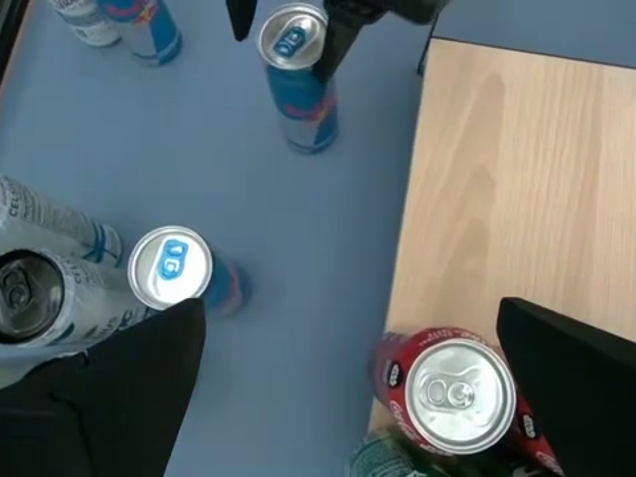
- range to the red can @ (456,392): 21 centimeters
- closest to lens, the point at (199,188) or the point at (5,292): the point at (5,292)
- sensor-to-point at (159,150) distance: 42 centimeters
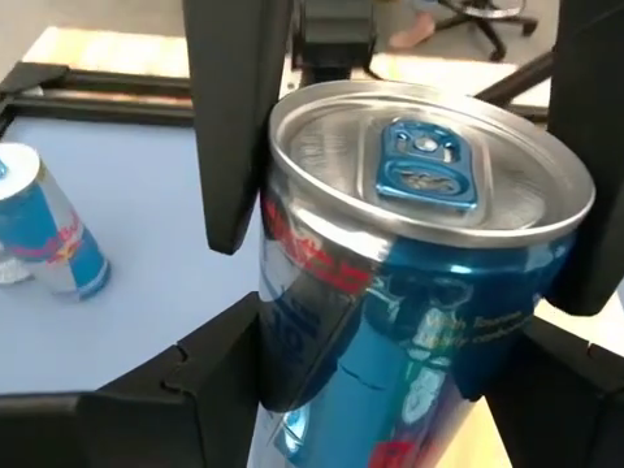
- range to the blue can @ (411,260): 6 centimeters
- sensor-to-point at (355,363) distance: 7 centimeters
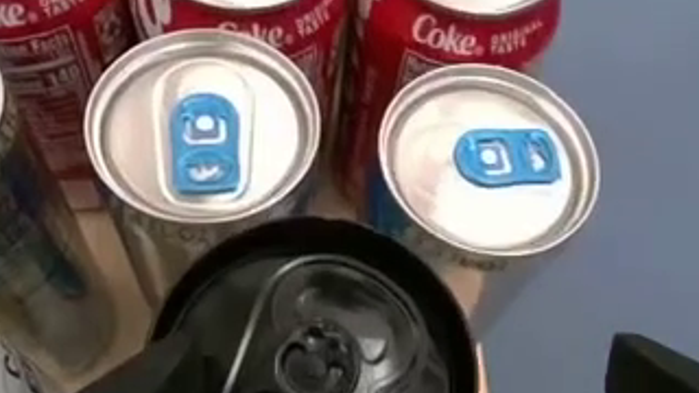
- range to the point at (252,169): 16 centimeters
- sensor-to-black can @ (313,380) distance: 12 centimeters
